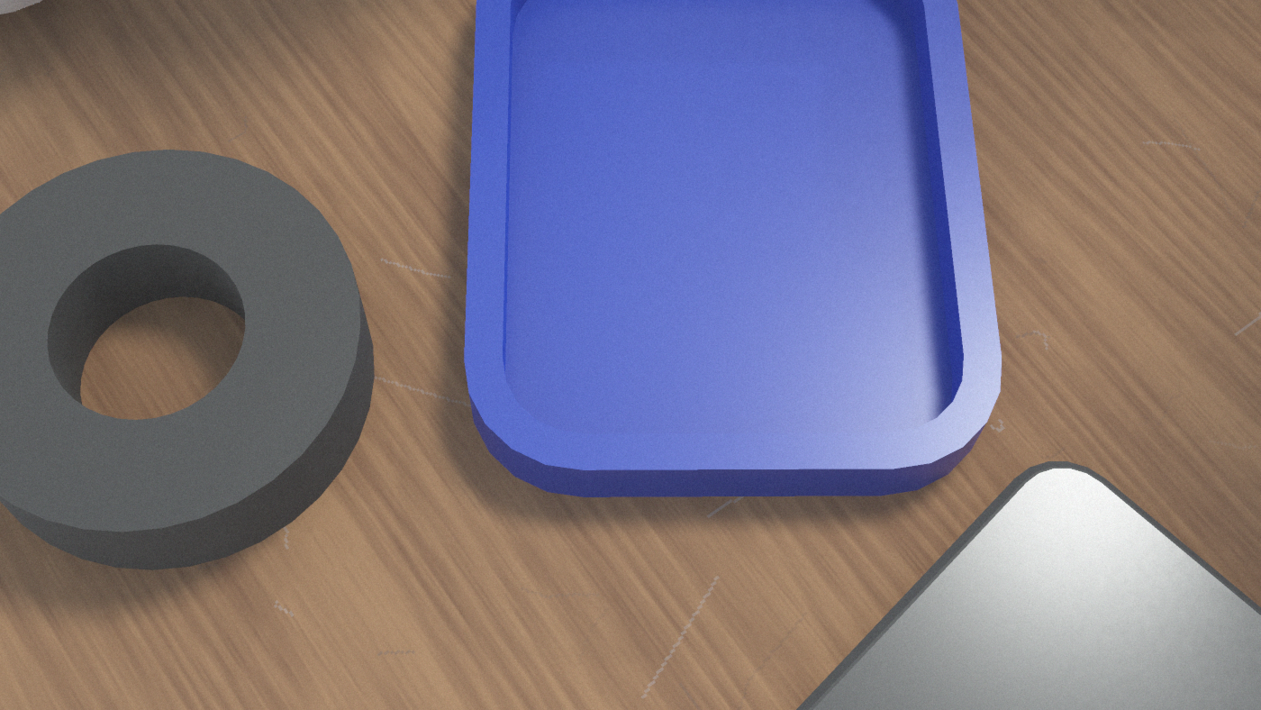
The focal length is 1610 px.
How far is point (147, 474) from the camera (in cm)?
25.3
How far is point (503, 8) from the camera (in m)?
0.30
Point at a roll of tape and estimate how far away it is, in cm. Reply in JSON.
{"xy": [214, 445], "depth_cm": 25.5}
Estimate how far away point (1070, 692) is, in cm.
25.2
